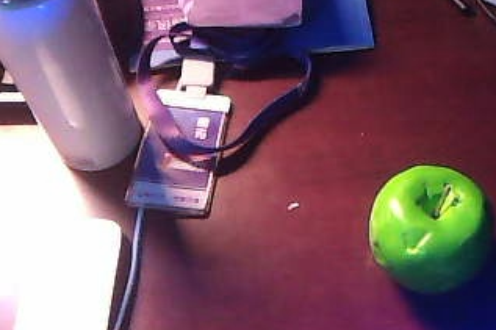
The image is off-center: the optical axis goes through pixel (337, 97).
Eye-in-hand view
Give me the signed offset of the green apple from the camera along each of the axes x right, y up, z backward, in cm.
(5.7, -7.6, -44.1)
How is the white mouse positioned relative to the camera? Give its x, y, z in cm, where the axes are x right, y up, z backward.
(-18.0, -11.5, -48.3)
